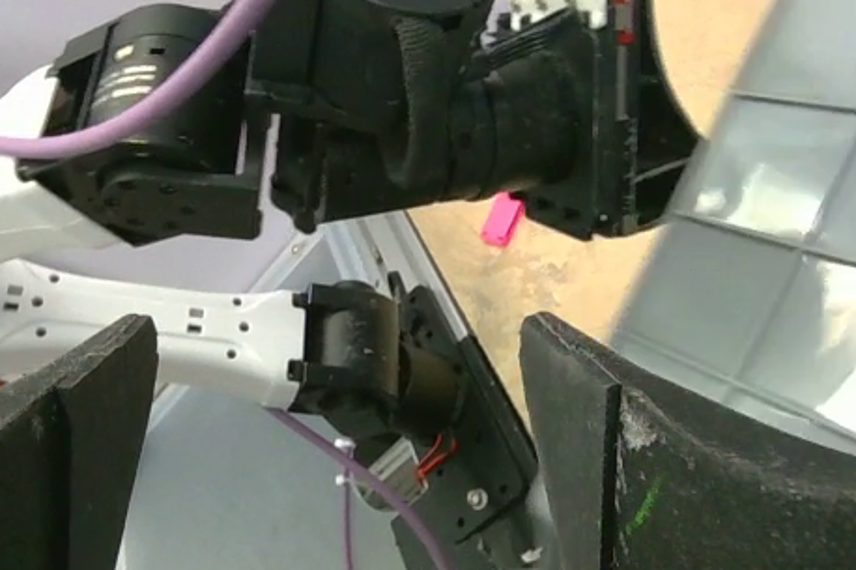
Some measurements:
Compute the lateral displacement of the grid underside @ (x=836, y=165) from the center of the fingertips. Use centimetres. 16.7 cm right
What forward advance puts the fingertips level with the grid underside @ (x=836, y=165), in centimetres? 9.4 cm
